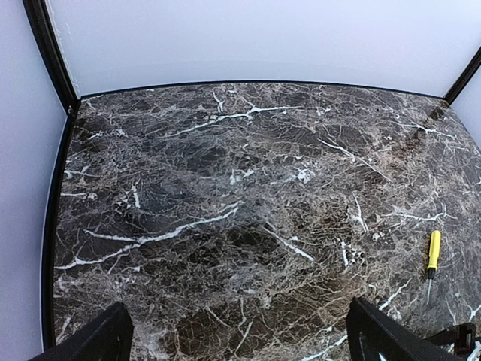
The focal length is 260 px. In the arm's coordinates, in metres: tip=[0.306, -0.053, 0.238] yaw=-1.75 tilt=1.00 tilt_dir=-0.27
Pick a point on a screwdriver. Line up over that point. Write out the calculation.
Screwdriver: pixel (434, 246)
Where the gripper would land: (214, 326)
Offset right in the picture ≈ 0.383 m
Offset up in the picture ≈ 0.088 m
Picture right, in the arm's axes = (cos(yaw), sin(yaw)) = (cos(-1.75), sin(-1.75)) = (-0.178, -0.984)
Picture up, in the arm's axes = (-sin(yaw), cos(yaw)) = (0.984, -0.178)
Move = offset right × picture right + offset up × picture up = 0.383 × (-0.178, -0.984) + 0.088 × (0.984, -0.178) = (0.018, -0.393) m
Goal = tip + move = (0.306, -0.053) + (0.018, -0.393) = (0.324, -0.446) m
Distance to move = √(0.018² + (-0.393)²) = 0.393 m
Lined up before the move (within 0.02 m)? 0.393 ≥ 0.02, so no
